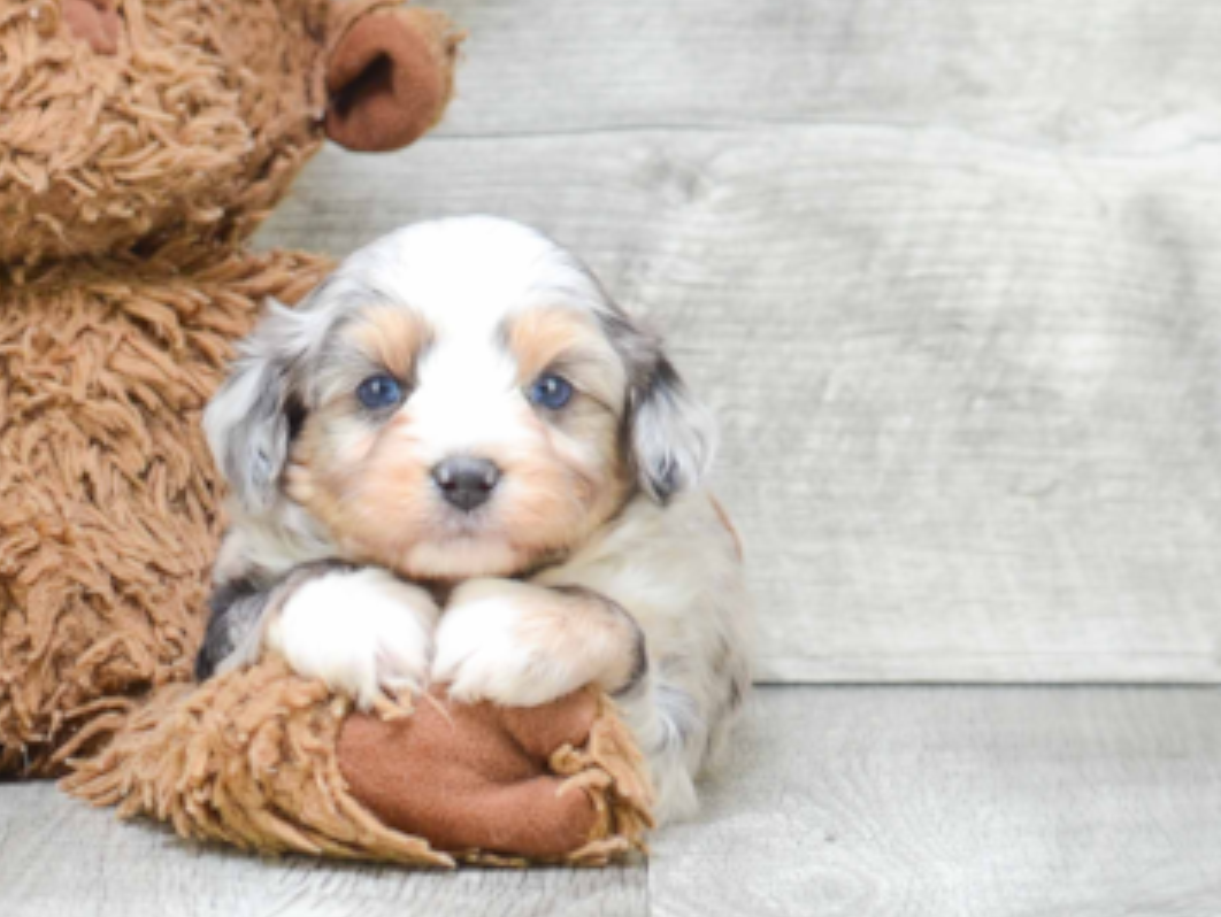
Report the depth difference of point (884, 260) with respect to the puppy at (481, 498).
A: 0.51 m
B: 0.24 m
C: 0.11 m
B
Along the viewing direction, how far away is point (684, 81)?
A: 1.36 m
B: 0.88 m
A
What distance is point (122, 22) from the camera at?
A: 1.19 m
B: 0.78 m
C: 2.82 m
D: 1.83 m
A
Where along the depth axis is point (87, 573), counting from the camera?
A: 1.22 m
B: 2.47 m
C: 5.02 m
A
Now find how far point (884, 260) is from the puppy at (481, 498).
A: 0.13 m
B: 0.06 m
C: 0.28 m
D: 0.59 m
C
